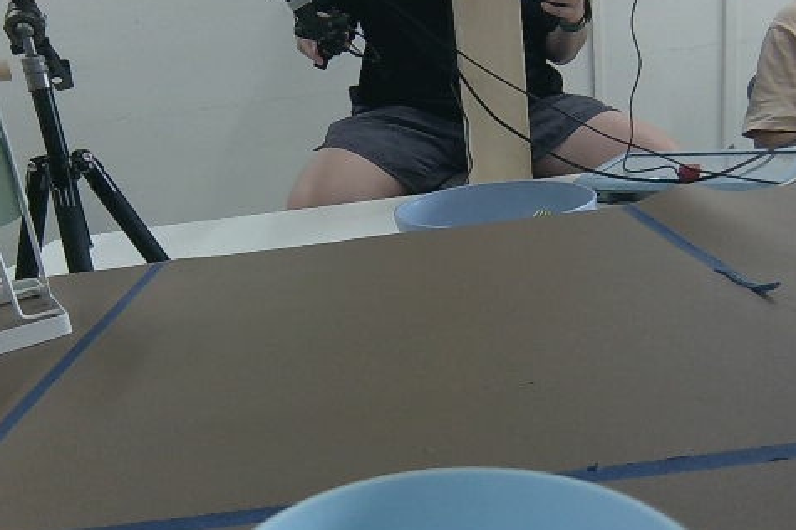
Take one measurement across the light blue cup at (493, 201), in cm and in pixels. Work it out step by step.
Physical size ≈ 19.8 cm
Endpoints: (394, 214), (592, 190)
Apparent size = √((592 - 394)² + (214 - 190)²) = 199 px
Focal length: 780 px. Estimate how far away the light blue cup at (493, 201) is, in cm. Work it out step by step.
Depth = focal length · physical size / apparent size = 780 · 19.8 / 199 = 77.6 cm
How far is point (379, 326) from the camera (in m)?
0.460
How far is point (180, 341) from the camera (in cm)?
47.9
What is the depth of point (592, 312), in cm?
43.9
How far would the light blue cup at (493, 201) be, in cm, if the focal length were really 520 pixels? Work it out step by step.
Depth = focal length · physical size / apparent size = 520 · 19.8 / 199 = 51.7 cm
